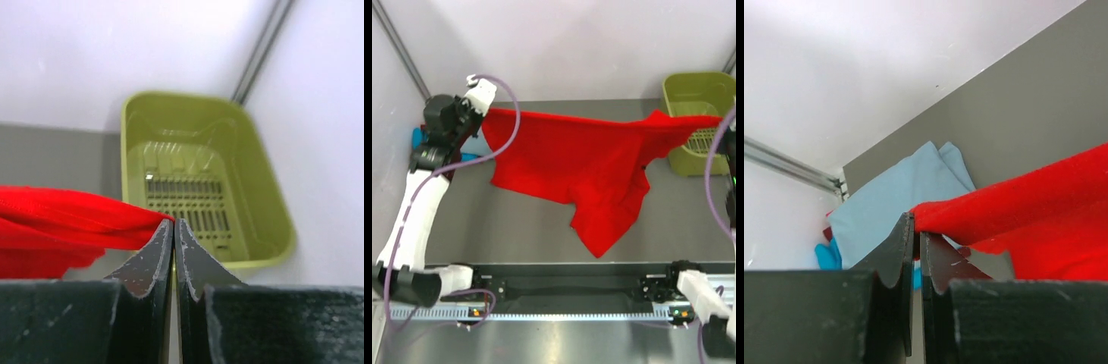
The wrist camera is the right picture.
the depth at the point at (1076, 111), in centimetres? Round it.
Roughly 48cm from the viewpoint.
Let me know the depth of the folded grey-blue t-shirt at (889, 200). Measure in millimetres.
Its depth is about 497mm.
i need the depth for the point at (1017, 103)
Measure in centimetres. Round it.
Depth: 54cm.
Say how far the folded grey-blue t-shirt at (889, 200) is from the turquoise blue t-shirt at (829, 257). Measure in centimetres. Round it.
Around 17cm, point to point.
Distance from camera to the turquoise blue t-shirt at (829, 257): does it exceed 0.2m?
yes
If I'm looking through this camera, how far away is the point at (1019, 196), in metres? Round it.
Roughly 0.12m from the viewpoint.
